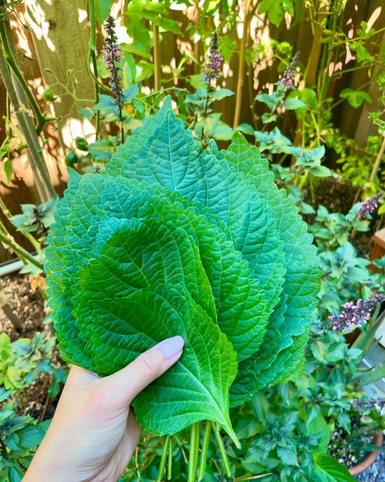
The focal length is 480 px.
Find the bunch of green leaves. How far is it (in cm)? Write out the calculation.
Position in the image: (183, 273)
Edge pixels: (128, 137), (236, 441)
Apparent span = sqrt((236 - 128)^2 + (441 - 137)^2) = 323 px
Actual span: about 26.7 cm
Depth = focal length * actual span / apparent span = 480 * 26.7 / 323 = 39.7 cm
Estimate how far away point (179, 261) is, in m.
0.386
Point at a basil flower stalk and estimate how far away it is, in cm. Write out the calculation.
Position in the image: (114, 65)
Edge pixels: (109, 15), (123, 141)
Apparent span = sqrt((123 - 109)^2 + (141 - 15)^2) = 127 px
Actual span: about 15.3 cm
Depth = focal length * actual span / apparent span = 480 * 15.3 / 127 = 57.8 cm
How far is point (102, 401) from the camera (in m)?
0.424
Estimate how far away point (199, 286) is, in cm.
38.2
